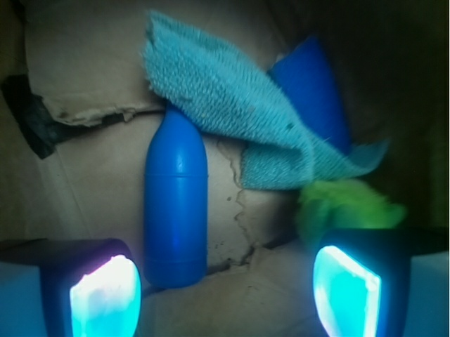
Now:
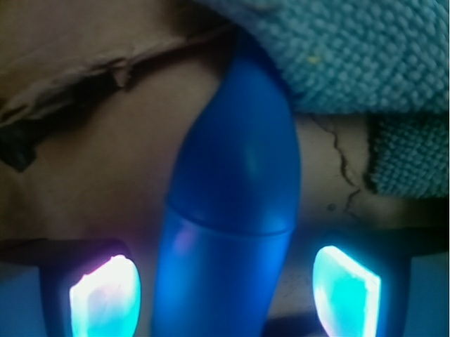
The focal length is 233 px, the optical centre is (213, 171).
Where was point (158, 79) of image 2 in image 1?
[143, 121]
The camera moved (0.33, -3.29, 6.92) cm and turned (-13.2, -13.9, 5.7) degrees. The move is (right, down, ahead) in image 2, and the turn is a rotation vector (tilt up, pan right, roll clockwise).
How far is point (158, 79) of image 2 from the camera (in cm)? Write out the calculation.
In image 1: (143, 121)
Lens distortion: small
Without the rotation = (143, 121) rotated by (13.2, 13.9, -5.7) degrees = (191, 69)
Disparity in x = 191 − 158 = 33 px
Pixels from centre = 191 − 213 = -22 px
Depth = (focal length × move right − pixels from centre × move ahead) / disparity = (233 × 0.33 − (-22) × 6.92) / 33 = (76.89 − (-152.24)) / 33 = 229.13 / 33 = 6.9 cm
